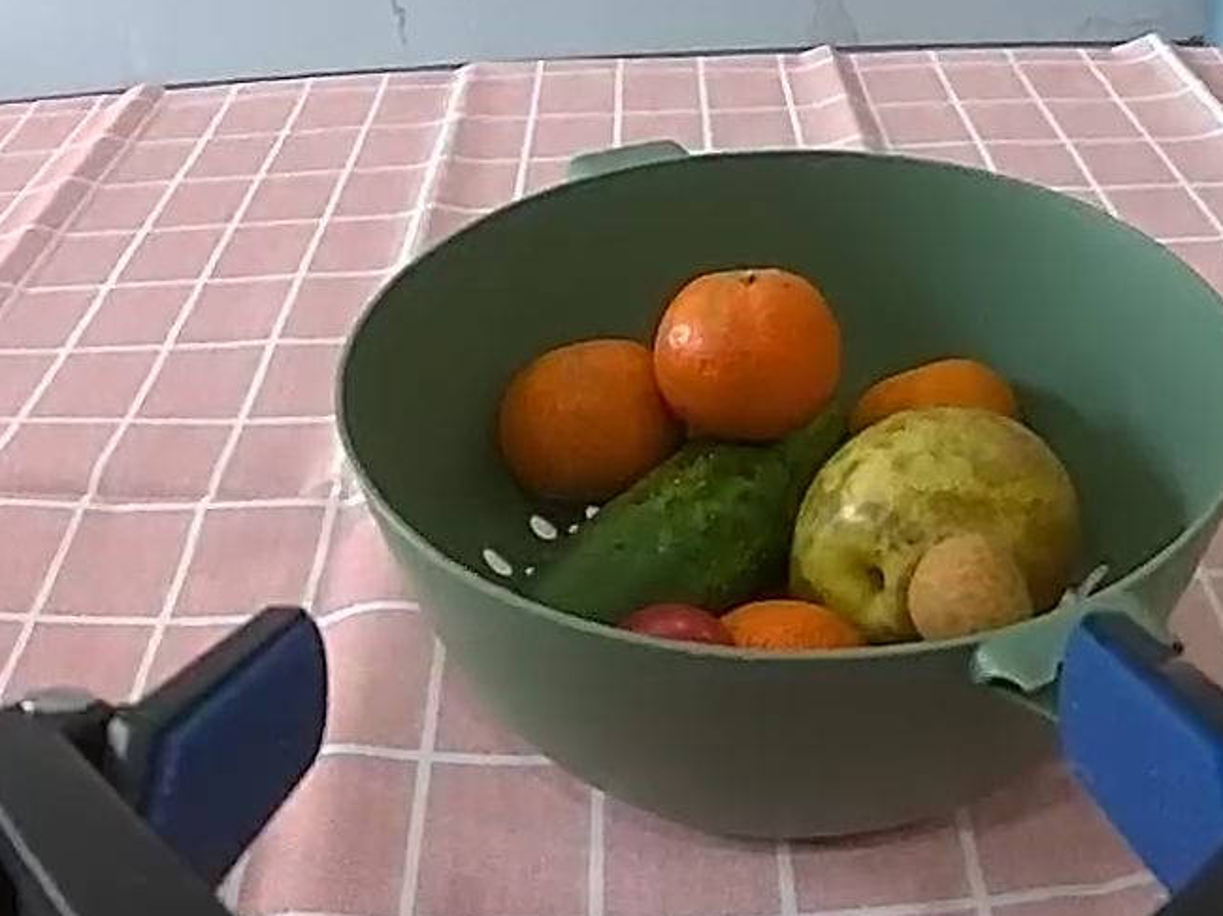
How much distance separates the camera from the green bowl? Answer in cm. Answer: 31.5
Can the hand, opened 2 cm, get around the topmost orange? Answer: no
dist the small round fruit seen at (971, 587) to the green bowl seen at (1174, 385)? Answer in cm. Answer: 9.1
